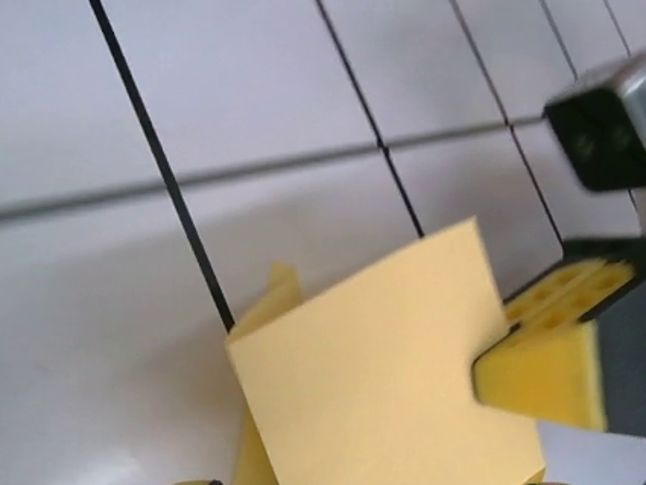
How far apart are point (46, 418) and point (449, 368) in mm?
112

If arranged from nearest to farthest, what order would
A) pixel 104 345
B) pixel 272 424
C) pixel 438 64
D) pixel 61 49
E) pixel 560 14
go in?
pixel 272 424 < pixel 104 345 < pixel 61 49 < pixel 438 64 < pixel 560 14

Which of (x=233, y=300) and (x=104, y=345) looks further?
(x=233, y=300)

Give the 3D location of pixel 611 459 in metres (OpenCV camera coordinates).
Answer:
(0.141, 0.106, 0.276)

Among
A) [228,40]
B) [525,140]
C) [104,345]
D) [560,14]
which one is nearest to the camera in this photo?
[104,345]

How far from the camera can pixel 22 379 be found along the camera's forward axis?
15.6cm

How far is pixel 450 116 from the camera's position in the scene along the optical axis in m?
0.297

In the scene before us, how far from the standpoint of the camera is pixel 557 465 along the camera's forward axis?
0.253 metres

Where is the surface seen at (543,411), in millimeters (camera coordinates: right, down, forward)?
(67, 51, 174)

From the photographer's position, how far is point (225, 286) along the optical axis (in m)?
0.197

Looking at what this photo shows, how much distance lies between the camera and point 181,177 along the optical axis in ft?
0.663

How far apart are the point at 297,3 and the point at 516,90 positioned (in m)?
0.144

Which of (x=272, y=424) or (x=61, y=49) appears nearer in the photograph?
(x=272, y=424)

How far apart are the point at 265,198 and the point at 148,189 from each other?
1.64 inches

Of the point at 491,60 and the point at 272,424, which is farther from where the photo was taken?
the point at 491,60

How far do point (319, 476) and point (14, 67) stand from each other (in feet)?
0.478

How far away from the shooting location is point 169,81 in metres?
0.213

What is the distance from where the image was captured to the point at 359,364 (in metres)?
0.161

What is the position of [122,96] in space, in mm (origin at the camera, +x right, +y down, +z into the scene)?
(-64, -46, 201)

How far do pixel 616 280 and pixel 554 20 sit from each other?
27.3cm

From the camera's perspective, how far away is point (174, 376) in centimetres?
17.7

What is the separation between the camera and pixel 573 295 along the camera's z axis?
192mm

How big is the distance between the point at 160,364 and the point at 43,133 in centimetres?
7.5
